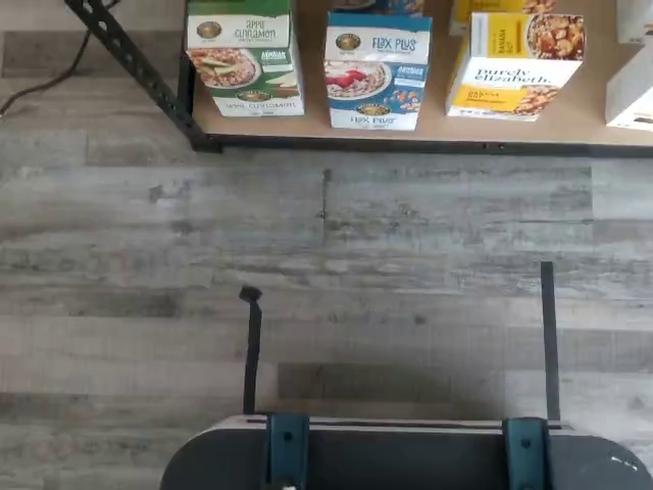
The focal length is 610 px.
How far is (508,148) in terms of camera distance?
0.95 meters

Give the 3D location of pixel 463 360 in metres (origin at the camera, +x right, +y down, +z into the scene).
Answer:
(0.200, 0.162, 0.956)

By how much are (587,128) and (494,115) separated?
141mm

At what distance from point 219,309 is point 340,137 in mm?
334

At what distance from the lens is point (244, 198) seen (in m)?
1.01

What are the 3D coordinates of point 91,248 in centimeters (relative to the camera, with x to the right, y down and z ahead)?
(-40.0, -1.2, 101.6)

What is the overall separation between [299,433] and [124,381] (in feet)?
1.69

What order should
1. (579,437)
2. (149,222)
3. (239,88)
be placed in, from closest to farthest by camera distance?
(579,437) → (239,88) → (149,222)

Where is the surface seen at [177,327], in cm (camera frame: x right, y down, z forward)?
(-25.5, 11.4, 99.2)

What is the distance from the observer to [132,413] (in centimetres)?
98.0

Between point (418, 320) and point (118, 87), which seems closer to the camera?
point (418, 320)

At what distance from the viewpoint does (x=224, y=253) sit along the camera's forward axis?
3.278 feet

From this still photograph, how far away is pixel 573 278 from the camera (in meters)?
0.96

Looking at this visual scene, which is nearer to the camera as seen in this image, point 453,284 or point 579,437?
point 579,437

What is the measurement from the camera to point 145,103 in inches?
41.00

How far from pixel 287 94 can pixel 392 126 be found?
6.31 inches

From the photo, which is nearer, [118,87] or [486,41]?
[486,41]

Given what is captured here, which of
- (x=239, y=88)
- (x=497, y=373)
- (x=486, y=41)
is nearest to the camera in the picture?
(x=486, y=41)

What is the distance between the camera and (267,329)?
3.221ft

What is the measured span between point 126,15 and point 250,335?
58.0 centimetres

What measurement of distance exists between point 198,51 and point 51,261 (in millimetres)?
481

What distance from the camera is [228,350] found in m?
0.98

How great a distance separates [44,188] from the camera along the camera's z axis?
3.391 feet
